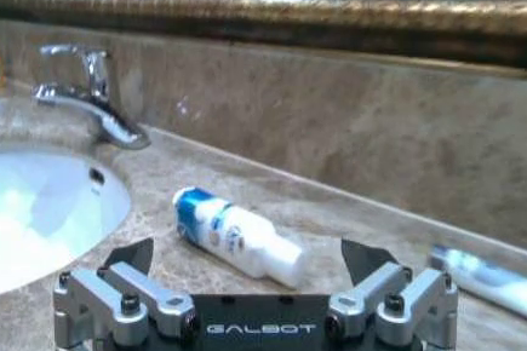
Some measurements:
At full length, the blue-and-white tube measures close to 0.143 metres.
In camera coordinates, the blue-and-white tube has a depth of 0.356 metres.
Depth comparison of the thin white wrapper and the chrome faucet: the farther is the chrome faucet.
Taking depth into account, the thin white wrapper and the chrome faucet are 0.560 metres apart.
